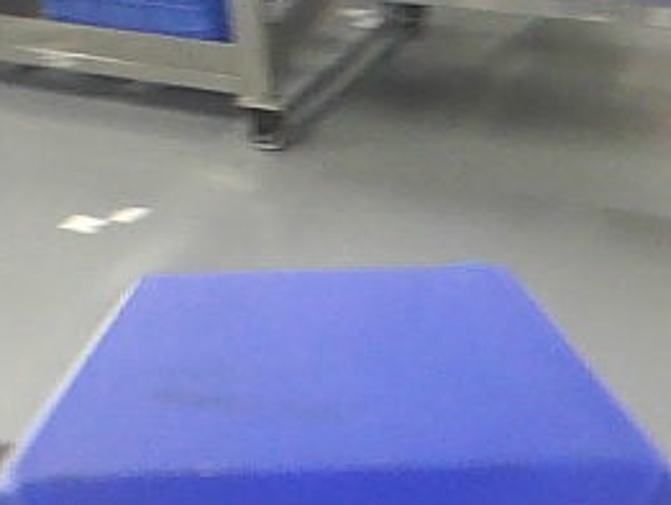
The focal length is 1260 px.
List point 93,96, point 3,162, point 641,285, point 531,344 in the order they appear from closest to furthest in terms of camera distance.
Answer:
point 531,344, point 641,285, point 3,162, point 93,96

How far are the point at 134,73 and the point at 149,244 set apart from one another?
54.6 centimetres

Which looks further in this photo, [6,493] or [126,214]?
[126,214]

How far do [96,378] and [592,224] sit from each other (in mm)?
2086

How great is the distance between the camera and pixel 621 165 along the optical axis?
2311mm

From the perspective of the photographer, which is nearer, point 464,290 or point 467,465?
point 467,465

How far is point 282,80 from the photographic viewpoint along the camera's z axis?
2478 millimetres

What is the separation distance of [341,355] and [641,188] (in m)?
2.19

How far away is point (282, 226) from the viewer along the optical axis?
2209 mm

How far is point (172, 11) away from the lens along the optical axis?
249.5cm

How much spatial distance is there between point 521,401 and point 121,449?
30 millimetres

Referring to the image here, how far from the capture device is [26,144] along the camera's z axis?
101.41 inches

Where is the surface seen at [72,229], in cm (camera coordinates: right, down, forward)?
(-47.5, -4.2, 225.8)

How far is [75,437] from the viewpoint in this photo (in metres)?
0.09

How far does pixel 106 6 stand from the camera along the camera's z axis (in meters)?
2.56

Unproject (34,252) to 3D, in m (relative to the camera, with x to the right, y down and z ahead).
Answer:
(-0.530, 0.000, 2.195)

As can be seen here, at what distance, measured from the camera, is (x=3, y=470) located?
3.40 inches

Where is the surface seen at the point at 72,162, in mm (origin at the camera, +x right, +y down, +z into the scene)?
(-523, -178, 2487)

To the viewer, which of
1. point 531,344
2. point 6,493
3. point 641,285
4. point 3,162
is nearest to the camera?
point 6,493

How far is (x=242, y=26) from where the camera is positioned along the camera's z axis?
7.794 ft

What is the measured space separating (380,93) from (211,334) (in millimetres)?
2584

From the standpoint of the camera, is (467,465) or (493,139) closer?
(467,465)
